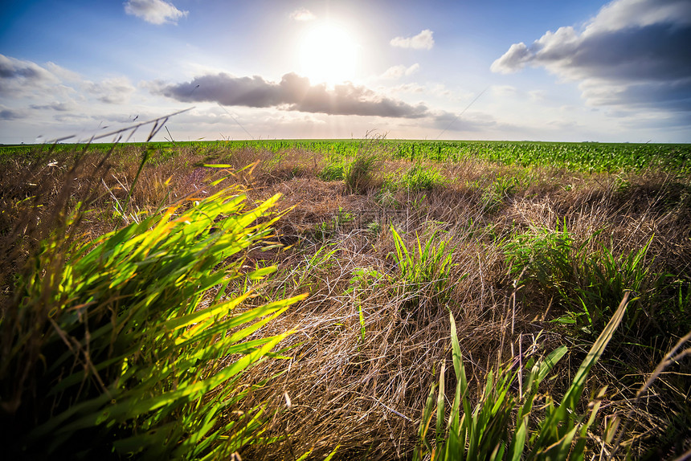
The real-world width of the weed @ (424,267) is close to 0.26m.
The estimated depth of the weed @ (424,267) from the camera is 1.50m.
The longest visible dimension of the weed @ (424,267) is 0.40m.
